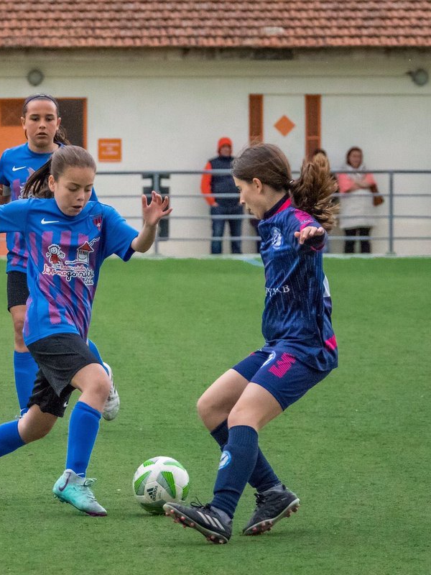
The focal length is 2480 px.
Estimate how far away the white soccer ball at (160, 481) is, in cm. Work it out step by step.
Opposite edges: (160, 455), (160, 514)
Actual span: about 24.5 cm
Apparent span = 514 - 455 = 59 px
Depth = focal length * actual span / apparent span = 2480 * 24.5 / 59 = 1029.8 cm
